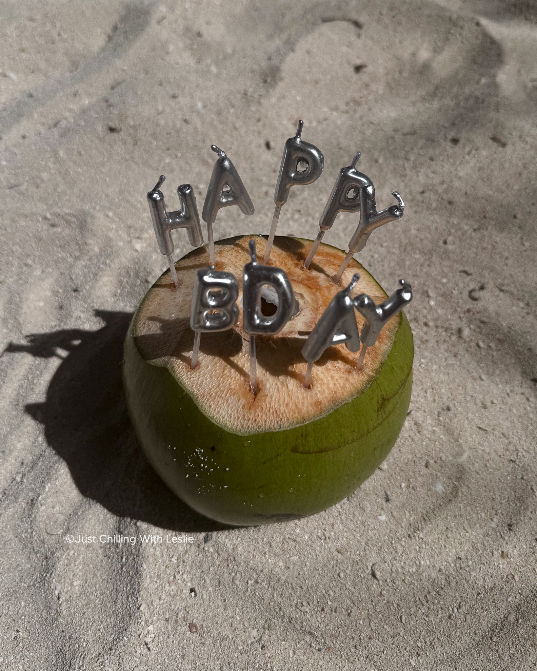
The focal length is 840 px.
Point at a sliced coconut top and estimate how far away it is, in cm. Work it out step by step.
Pixel: (272, 350)
Edges: (133, 334), (389, 346)
Apparent size = √((389 − 133)² + (346 − 334)²) = 256 px
Physical size ≈ 13.8 cm
Distance from the camera = focal length × physical size ÷ apparent size = 840 × 13.8 ÷ 256 = 45.3 cm
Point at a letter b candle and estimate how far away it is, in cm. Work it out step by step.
Pixel: (213, 304)
Edges: (194, 368), (221, 271)
Apparent size = √((221 − 194)² + (368 − 271)²) = 101 px
Physical size ≈ 4.9 cm
Distance from the camera = focal length × physical size ÷ apparent size = 840 × 4.9 ÷ 101 = 40.8 cm
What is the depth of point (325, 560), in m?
0.53
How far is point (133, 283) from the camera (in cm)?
66.6
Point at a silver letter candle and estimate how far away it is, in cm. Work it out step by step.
Pixel: (254, 303)
Edges: (253, 240), (254, 394)
Apparent size = √((254 − 253)² + (394 − 240)²) = 154 px
Physical size ≈ 7.4 cm
Distance from the camera = focal length × physical size ÷ apparent size = 840 × 7.4 ÷ 154 = 40.4 cm
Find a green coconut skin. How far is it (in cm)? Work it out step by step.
Pixel: (270, 454)
Edges: (144, 450), (397, 436)
Apparent size = √((397 − 144)² + (450 − 436)²) = 253 px
Physical size ≈ 13.6 cm
Distance from the camera = focal length × physical size ÷ apparent size = 840 × 13.6 ÷ 253 = 45.2 cm
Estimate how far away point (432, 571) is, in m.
0.53
